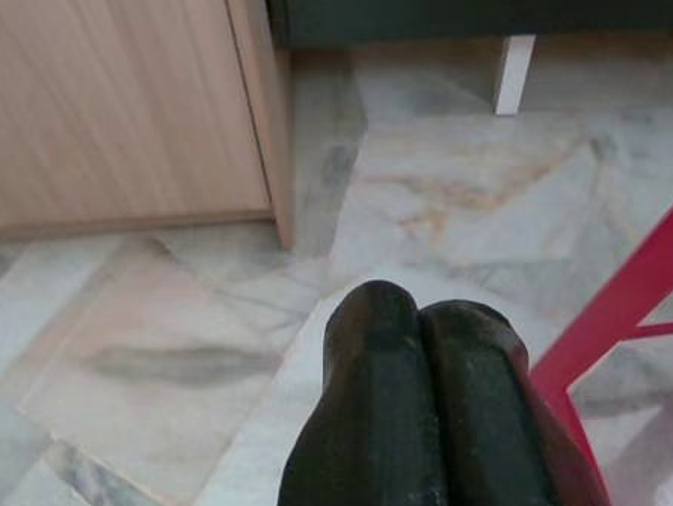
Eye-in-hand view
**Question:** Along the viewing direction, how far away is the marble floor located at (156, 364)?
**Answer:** The marble floor located at (156, 364) has a depth from the camera of 80.1 cm.

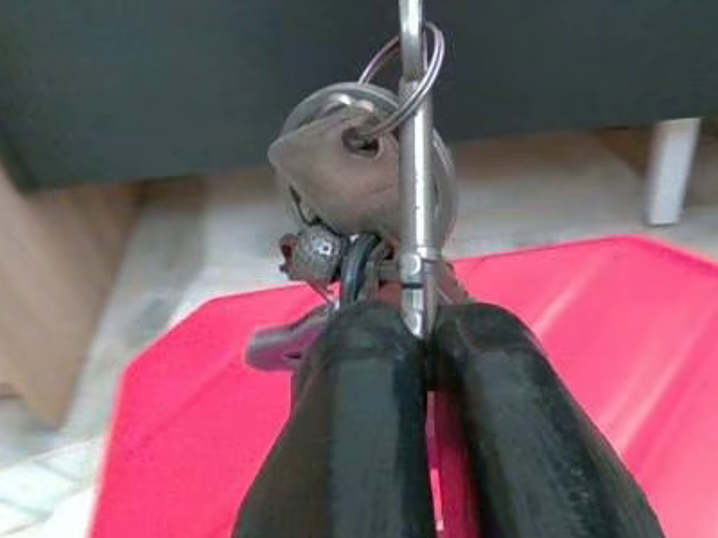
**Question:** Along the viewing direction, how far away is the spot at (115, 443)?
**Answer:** The spot at (115, 443) has a depth from the camera of 26.9 cm.

